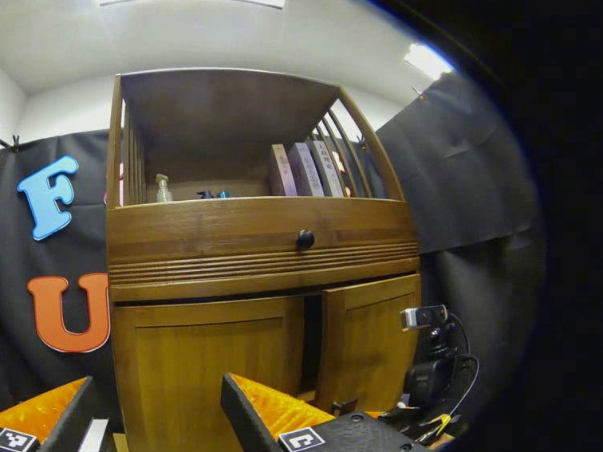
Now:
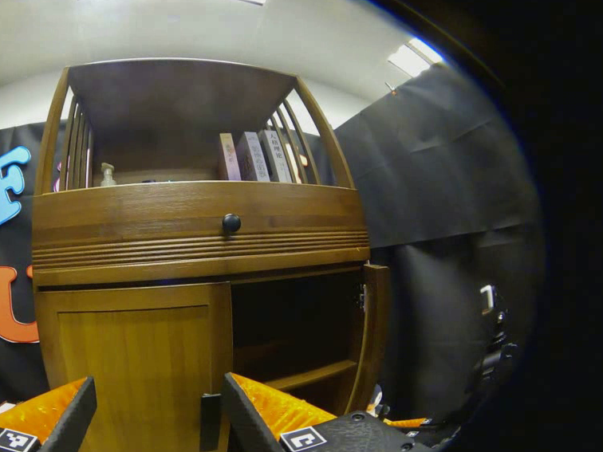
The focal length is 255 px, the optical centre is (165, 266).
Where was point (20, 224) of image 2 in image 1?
[71, 234]
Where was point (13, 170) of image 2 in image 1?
[61, 180]
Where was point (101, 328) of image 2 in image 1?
[179, 342]
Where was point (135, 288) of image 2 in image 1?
[216, 303]
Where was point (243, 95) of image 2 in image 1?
[289, 105]
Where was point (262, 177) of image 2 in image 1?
[315, 189]
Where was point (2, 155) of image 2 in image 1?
[48, 165]
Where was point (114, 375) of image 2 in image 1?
[188, 386]
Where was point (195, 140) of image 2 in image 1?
[244, 151]
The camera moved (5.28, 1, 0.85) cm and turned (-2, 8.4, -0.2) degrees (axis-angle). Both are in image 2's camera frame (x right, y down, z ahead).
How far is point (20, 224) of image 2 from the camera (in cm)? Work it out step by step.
Same point in image 1: (71, 234)
Lens distortion: too large to triangulate
Depth ≈ 70.7 cm
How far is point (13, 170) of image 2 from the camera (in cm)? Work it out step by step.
Same point in image 1: (61, 180)
Lens distortion: too large to triangulate
Depth ≈ 71.9 cm
